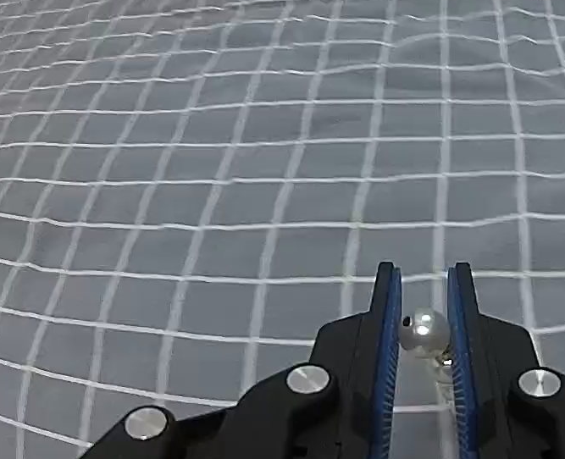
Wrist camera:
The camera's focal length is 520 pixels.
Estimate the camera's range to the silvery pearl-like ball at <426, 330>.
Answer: Estimated at 11.2 cm.
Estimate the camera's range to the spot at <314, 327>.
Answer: Estimated at 27.4 cm.
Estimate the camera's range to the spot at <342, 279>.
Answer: Estimated at 28.6 cm.
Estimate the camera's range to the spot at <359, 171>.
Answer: Estimated at 32.9 cm.
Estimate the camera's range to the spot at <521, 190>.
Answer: Estimated at 29.0 cm.
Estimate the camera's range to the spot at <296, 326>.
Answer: Estimated at 27.7 cm.
